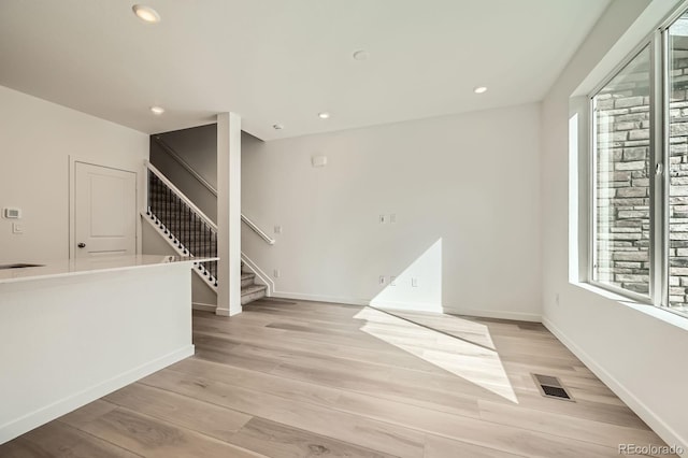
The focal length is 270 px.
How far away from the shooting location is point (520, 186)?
3451mm

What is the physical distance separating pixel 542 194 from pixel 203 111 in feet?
14.8

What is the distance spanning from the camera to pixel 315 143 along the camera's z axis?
14.7ft

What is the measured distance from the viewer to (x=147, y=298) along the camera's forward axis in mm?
2180

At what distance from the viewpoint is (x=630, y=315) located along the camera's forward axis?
173 centimetres

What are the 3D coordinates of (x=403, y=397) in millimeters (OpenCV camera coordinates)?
(413, 1164, 1843)

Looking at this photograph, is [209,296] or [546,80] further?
[209,296]

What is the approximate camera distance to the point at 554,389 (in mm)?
1915

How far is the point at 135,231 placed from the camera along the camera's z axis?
4.38m

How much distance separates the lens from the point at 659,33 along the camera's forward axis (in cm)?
169

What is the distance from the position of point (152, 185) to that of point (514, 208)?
19.8ft

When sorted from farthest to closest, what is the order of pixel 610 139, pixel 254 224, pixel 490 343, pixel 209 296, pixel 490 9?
pixel 254 224
pixel 209 296
pixel 490 343
pixel 610 139
pixel 490 9

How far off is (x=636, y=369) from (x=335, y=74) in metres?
3.29

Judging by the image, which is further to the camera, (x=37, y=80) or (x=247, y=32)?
(x=37, y=80)

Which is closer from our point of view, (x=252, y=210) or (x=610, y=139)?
(x=610, y=139)

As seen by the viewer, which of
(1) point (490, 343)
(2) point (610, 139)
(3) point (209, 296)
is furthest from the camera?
(3) point (209, 296)

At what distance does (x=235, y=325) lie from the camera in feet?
10.8

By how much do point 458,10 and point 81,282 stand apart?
3221 millimetres

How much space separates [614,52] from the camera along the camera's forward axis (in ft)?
6.43

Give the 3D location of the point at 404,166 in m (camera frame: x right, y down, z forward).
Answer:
(0.91, -0.94, 3.97)

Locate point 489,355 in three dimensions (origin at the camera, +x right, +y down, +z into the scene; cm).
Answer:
(135, 117, 247)

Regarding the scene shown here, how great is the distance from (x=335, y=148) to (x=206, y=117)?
6.33 feet

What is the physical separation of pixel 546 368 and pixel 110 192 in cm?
580
